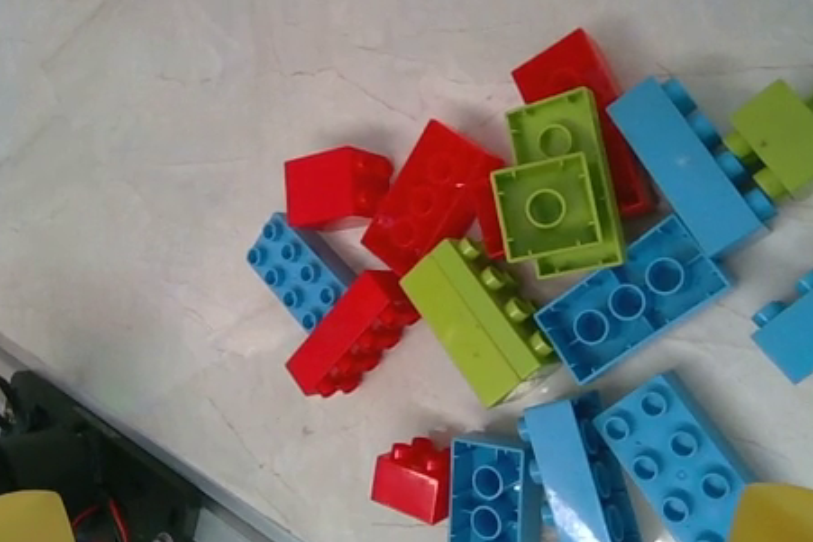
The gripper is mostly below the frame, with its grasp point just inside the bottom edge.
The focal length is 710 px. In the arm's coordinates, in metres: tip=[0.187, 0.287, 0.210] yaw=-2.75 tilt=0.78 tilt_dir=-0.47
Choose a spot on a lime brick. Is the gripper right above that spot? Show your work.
Lime brick: pixel (480, 312)
Where the gripper would land: (681, 404)
Gap right in the image ≈ -0.070 m
Gap up in the image ≈ 0.033 m
Image right, in the arm's axes = (cos(yaw), sin(yaw)) = (cos(-2.75), sin(-2.75)) = (-0.924, -0.382)
Image up, in the arm's axes = (-sin(yaw), cos(yaw)) = (0.382, -0.924)
Move = gap right * image right + gap up * image up = -0.070 * (-0.924, -0.382) + 0.033 * (0.382, -0.924) = (0.077, -0.004) m
Goal = tip + move = (0.187, 0.287) + (0.077, -0.004) = (0.264, 0.283) m
Length of the move = sqrt(0.077^2 + (-0.004)^2) = 0.077 m
Lined up (within 0.02 m)? 0.077 >= 0.02, so no
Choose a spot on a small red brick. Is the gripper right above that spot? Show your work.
Small red brick: pixel (413, 479)
Where the gripper would land: (681, 404)
Gap right in the image ≈ -0.103 m
Gap up in the image ≈ -0.034 m
Image right, in the arm's axes = (cos(yaw), sin(yaw)) = (cos(-2.75), sin(-2.75)) = (-0.924, -0.382)
Image up, in the arm's axes = (-sin(yaw), cos(yaw)) = (0.382, -0.924)
Move = gap right * image right + gap up * image up = -0.103 * (-0.924, -0.382) + (-0.034) * (0.382, -0.924) = (0.082, 0.071) m
Goal = tip + move = (0.187, 0.287) + (0.082, 0.071) = (0.269, 0.358) m
Length of the move = sqrt(0.082^2 + 0.071^2) = 0.108 m
Lined up (within 0.02 m)? 0.108 >= 0.02, so no
